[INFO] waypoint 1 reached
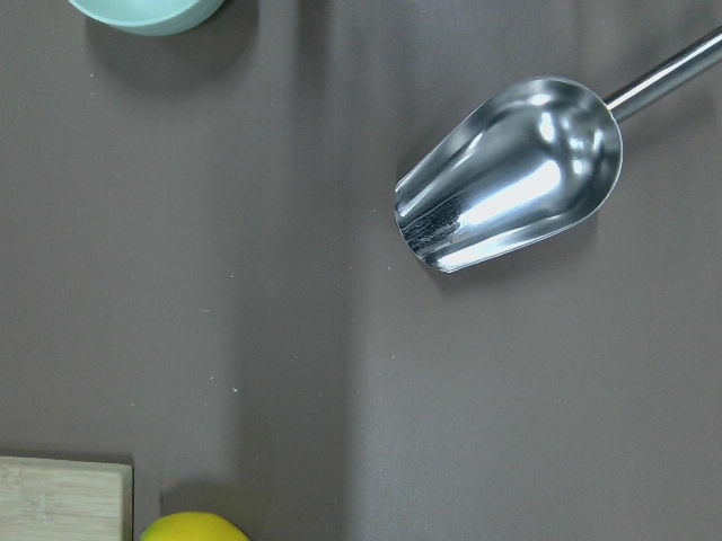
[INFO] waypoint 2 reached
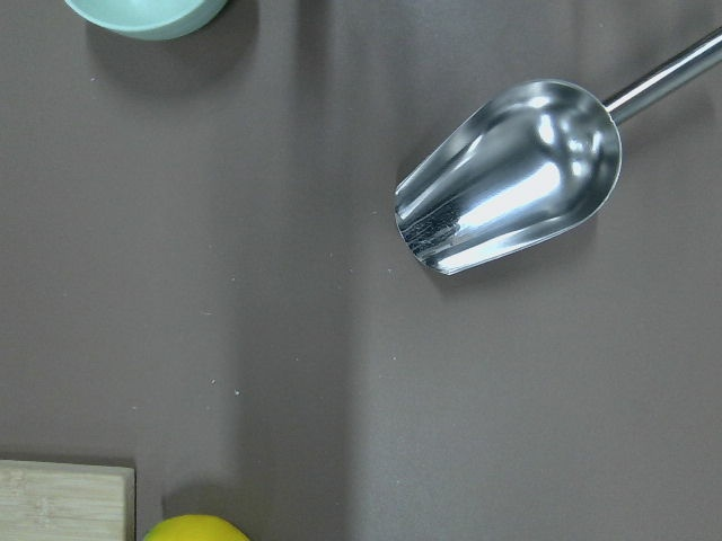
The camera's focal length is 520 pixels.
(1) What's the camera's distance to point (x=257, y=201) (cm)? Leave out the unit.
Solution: 38.5
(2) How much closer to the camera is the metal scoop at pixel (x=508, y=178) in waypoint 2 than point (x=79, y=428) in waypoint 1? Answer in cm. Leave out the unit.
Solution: 5.4
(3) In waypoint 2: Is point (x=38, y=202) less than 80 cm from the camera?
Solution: Yes
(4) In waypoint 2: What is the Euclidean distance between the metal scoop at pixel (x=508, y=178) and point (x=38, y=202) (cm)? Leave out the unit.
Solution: 35.0
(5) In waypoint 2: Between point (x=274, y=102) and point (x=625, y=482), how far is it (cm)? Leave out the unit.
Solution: 36.6
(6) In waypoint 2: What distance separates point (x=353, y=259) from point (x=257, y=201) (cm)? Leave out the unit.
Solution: 8.3
